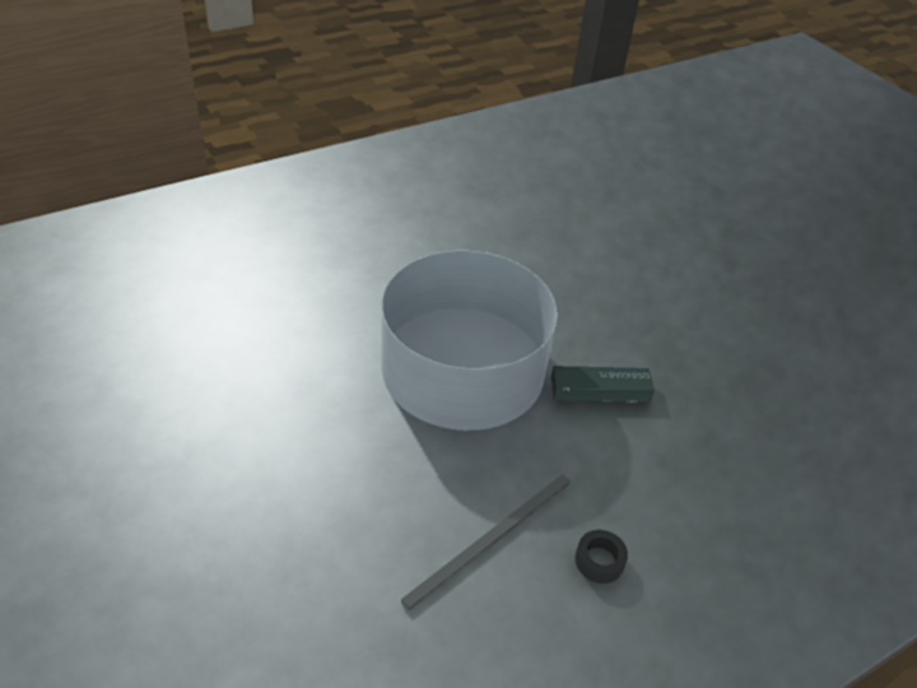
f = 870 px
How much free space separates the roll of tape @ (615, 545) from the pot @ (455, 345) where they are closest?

17.3 centimetres

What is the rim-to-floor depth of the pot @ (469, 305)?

9.5 centimetres

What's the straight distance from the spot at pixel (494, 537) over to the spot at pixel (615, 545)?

12.2 centimetres

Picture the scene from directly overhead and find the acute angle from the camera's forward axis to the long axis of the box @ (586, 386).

84°

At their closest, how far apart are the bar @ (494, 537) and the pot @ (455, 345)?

9.4 centimetres

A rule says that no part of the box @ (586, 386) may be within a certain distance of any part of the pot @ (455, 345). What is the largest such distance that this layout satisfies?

0.8 centimetres

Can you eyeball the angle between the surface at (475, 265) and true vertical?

0°

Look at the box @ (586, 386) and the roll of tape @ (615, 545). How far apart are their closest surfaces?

19.1 centimetres

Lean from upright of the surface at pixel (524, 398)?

1°

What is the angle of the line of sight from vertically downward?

46°

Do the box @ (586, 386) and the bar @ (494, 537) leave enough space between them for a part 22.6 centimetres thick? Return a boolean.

False

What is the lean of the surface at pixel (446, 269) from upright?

0°

